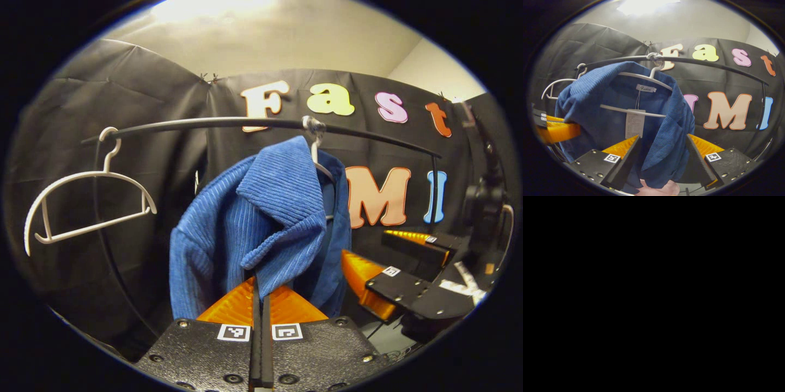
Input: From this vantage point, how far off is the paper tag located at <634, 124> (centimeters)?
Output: I'd estimate 18.0 cm.
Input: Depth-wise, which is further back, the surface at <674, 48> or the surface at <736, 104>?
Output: Looks like the surface at <674, 48>.
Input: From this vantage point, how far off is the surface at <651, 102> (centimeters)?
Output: Somewhere near 24.4 cm.
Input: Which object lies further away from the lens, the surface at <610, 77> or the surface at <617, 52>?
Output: The surface at <617, 52> is the farther one.
